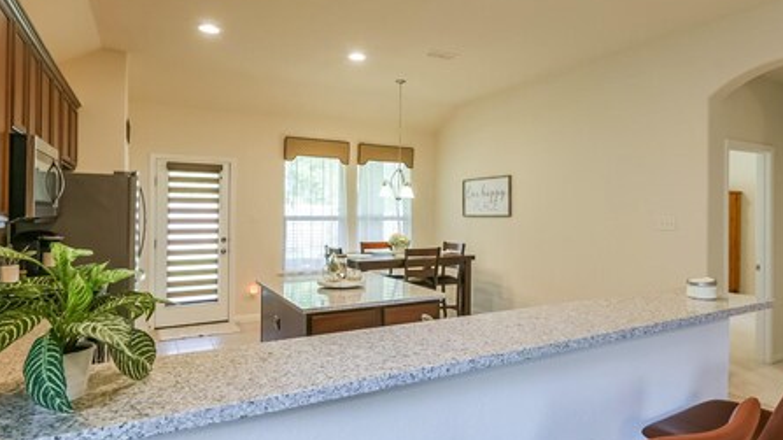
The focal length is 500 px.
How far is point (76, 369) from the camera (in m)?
0.833
